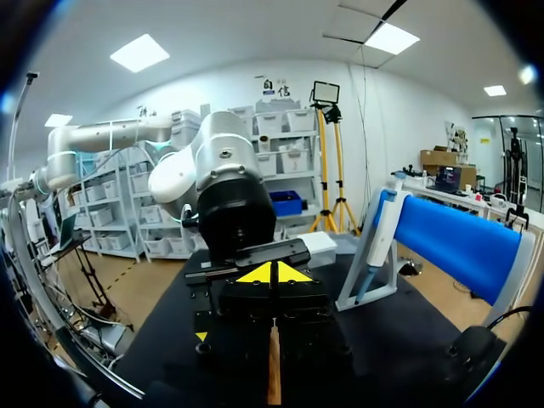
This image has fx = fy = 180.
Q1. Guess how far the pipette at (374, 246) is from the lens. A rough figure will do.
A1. Somewhere near 23 centimetres.

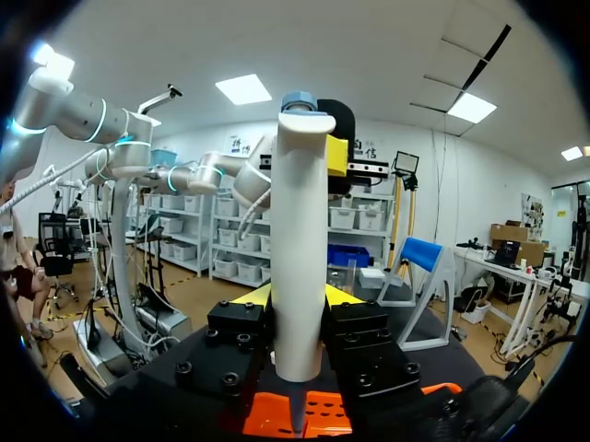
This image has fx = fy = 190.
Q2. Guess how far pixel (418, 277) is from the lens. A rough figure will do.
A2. Somewhere near 237 centimetres.

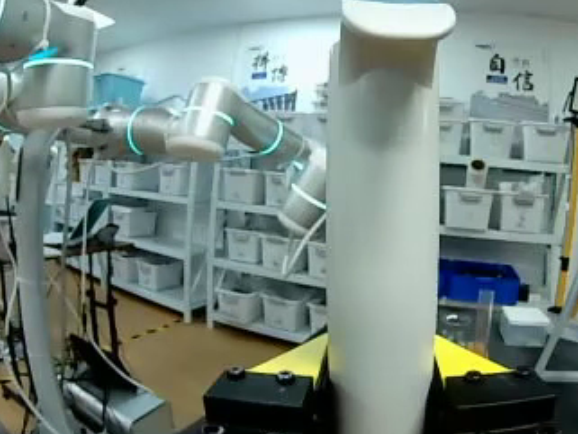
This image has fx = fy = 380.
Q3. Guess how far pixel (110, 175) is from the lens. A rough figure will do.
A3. Somewhere near 338 centimetres.

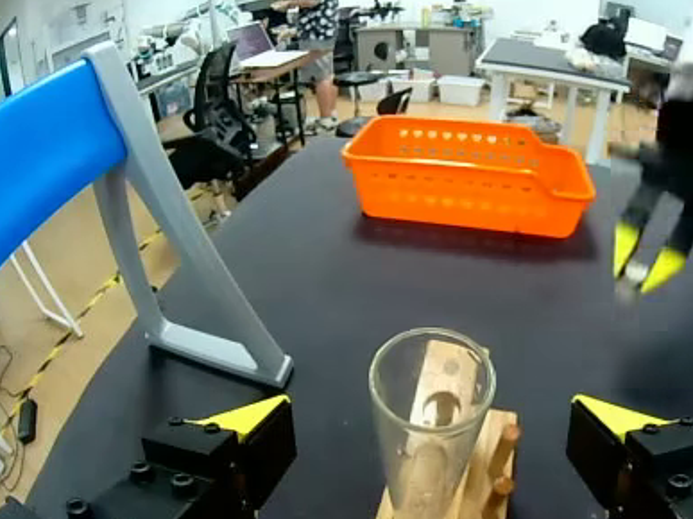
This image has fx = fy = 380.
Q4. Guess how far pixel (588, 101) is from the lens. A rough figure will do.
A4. Somewhere near 333 centimetres.

